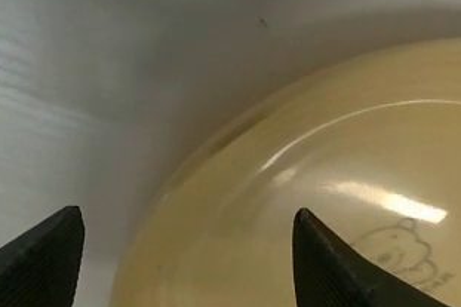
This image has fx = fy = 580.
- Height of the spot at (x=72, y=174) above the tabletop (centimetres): 0
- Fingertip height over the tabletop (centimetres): 4
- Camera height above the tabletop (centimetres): 15
